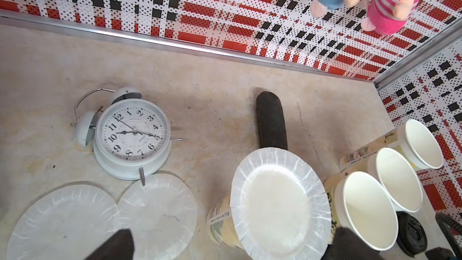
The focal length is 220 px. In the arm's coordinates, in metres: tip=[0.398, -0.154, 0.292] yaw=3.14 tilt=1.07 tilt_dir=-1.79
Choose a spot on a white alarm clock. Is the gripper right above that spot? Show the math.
White alarm clock: pixel (130, 133)
Going straight down, the gripper lands at: (160, 256)
Gap right in the picture: about -0.073 m
Gap up in the picture: about 0.148 m
Picture right, in the arm's axes = (cos(yaw), sin(yaw)) = (cos(3.14), sin(3.14)) = (-1.000, 0.002)
Picture up, in the arm's axes = (-sin(yaw), cos(yaw)) = (-0.002, -1.000)
Move = gap right * picture right + gap up * picture up = -0.073 * (-1.000, 0.002) + 0.148 * (-0.002, -1.000) = (0.073, -0.148) m
New position = tip + move = (0.398, -0.154) + (0.073, -0.148) = (0.471, -0.302) m
Length of the move = sqrt(0.073^2 + (-0.148)^2) = 0.165 m
Lined up (within 0.02 m)? 0.165 >= 0.02, so no
